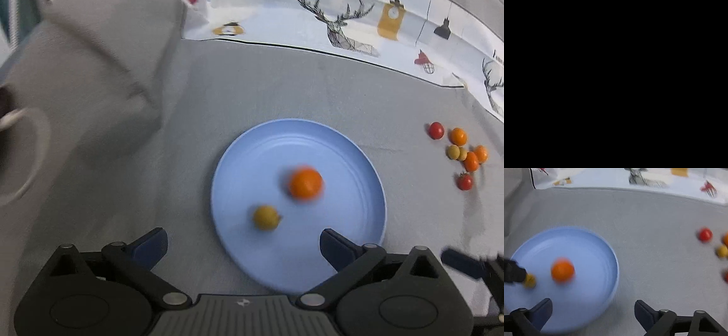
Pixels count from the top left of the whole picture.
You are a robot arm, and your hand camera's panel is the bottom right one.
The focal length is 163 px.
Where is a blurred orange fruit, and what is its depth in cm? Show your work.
Pixel: (562, 271)
Edges: (562, 257), (562, 283)
Apparent span = 283 - 257 = 26 px
Real span ≈ 4.1 cm
Depth = focal length * real span / apparent span = 163 * 4.1 / 26 = 25.7 cm
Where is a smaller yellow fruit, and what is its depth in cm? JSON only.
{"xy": [530, 281], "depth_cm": 24.5}
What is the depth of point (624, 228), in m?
0.33
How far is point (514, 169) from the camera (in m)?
0.34
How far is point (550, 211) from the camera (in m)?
0.39
